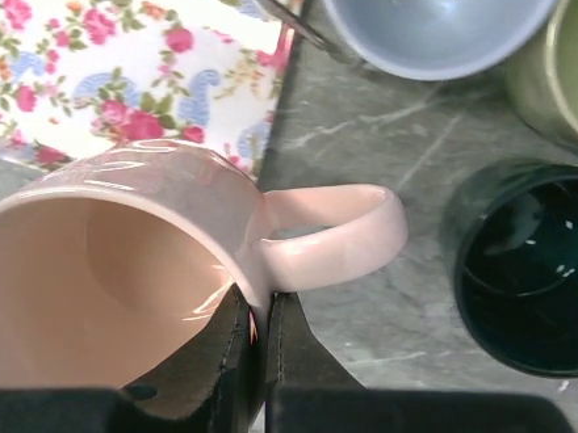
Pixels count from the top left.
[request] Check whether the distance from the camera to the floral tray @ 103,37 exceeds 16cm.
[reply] Yes
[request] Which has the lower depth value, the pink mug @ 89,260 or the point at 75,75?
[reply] The pink mug @ 89,260
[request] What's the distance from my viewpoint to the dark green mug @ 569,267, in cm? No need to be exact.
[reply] 28cm
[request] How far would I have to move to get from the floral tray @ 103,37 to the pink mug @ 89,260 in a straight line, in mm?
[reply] 176mm
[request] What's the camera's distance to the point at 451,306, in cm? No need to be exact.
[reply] 31cm
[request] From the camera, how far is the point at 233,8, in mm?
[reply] 287mm
